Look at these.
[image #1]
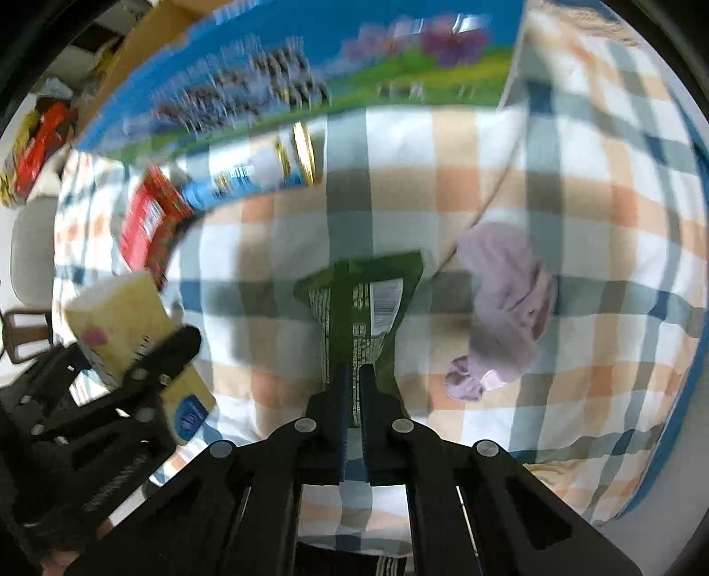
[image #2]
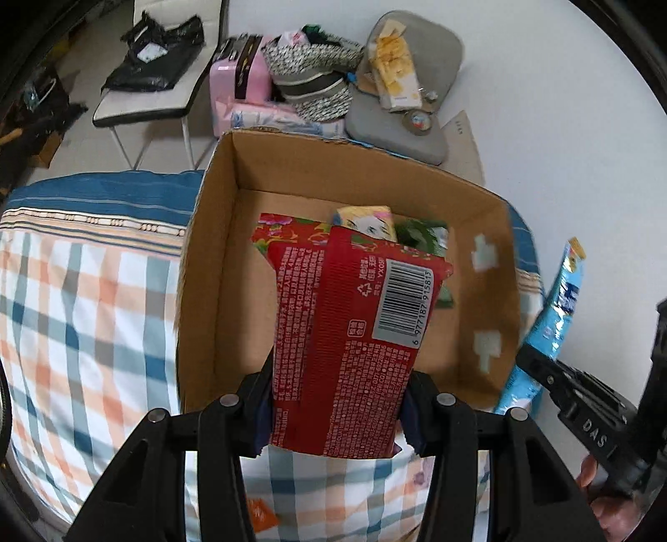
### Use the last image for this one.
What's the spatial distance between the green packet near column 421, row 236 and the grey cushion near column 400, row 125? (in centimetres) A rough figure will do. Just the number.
71

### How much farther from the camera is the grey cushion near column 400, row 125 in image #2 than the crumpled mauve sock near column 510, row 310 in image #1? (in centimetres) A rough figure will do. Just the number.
61

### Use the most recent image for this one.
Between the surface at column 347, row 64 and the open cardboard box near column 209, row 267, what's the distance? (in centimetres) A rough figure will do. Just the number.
91

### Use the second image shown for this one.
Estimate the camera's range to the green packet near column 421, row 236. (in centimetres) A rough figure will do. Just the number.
28

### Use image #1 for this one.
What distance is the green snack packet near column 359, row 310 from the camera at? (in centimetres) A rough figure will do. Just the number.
18

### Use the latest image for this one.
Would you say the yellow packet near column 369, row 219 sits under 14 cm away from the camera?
No

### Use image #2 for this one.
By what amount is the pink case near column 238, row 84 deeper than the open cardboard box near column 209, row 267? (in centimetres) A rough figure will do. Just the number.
40

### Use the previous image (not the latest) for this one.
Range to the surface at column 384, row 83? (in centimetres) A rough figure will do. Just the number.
13

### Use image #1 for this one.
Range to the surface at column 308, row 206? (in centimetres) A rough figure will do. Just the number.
18

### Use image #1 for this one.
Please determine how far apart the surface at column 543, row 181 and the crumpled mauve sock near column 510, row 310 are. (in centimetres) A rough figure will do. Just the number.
10

